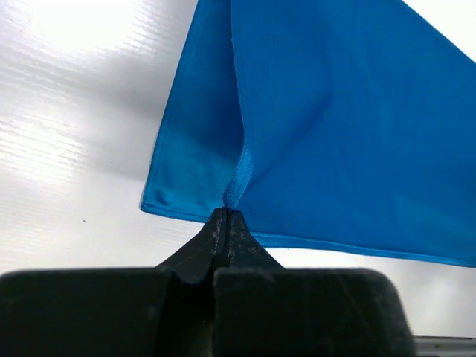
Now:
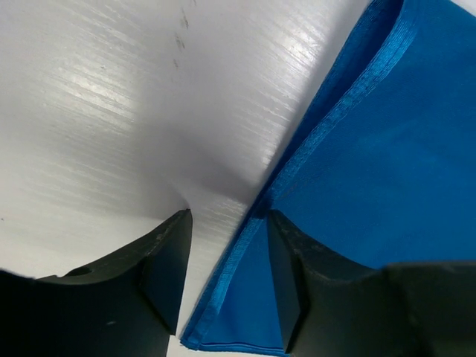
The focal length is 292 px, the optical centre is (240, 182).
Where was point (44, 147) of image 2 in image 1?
out of view
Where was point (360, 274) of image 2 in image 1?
on the gripper
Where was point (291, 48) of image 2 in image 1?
out of view
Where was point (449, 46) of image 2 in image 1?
out of view
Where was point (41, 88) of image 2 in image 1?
out of view
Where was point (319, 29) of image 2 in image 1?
out of view
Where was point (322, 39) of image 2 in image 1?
out of view
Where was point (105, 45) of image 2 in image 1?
out of view
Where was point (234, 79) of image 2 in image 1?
out of view
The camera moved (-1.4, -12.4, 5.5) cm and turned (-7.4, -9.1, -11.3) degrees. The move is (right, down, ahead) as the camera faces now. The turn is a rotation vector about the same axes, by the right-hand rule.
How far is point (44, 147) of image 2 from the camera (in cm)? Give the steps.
Same point in image 1: out of view, so can't triangulate
Depth ≈ 12.3 cm
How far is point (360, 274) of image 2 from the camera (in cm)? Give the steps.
Same point in image 1: it moves with the camera, so can't triangulate
Depth ≈ 6.5 cm
